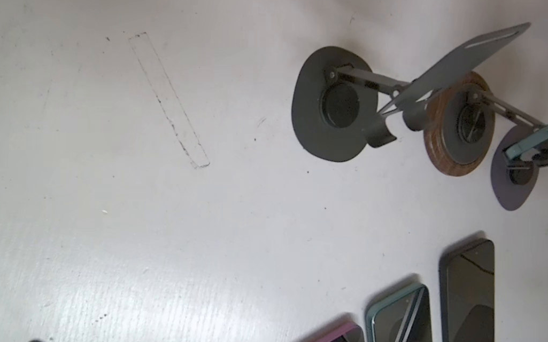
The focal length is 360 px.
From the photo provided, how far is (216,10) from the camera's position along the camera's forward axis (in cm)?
23.1

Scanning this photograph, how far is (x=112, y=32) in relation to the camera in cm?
20.0

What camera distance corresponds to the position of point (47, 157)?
0.190 m

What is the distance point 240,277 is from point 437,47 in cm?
25.6

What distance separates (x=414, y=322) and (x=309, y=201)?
0.165m

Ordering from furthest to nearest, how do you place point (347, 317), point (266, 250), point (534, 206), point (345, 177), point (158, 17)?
point (534, 206)
point (347, 317)
point (345, 177)
point (266, 250)
point (158, 17)

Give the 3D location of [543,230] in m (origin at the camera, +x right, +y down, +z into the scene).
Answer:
(0.308, 0.064, 0.462)

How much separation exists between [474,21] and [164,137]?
0.310m

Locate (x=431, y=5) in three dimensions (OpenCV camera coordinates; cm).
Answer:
(13.4, -13.6, 32.8)

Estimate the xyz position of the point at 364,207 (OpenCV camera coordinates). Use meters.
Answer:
(0.074, 0.029, 0.318)

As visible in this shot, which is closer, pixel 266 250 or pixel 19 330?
pixel 19 330

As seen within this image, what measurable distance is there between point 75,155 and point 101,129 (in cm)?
2.1

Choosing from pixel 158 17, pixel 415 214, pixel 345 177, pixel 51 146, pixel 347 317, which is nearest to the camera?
pixel 51 146

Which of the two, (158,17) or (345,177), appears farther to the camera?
(345,177)

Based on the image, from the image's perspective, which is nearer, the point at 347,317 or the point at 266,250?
the point at 266,250

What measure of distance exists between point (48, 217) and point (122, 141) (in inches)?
2.32

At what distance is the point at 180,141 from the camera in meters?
0.229

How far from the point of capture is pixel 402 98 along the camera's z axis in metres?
0.216

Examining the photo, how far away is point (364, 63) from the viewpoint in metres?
0.298

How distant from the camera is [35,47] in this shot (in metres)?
0.181

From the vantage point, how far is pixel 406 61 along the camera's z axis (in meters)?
0.321

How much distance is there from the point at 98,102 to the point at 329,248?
0.205 meters

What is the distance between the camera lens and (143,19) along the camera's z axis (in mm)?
208
